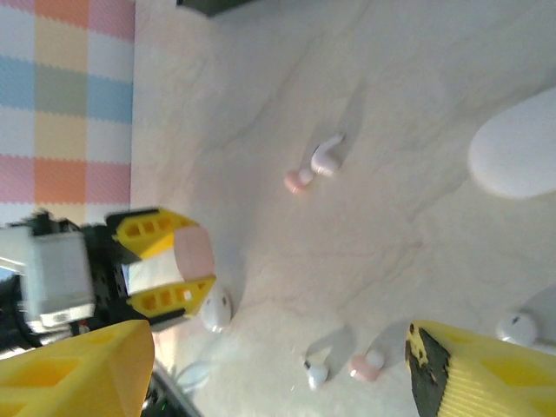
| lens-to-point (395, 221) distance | 0.224 m |
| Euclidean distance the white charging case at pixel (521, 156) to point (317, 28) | 0.196 m |
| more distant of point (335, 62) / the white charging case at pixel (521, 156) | Point (335, 62) |
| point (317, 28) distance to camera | 0.279 m |
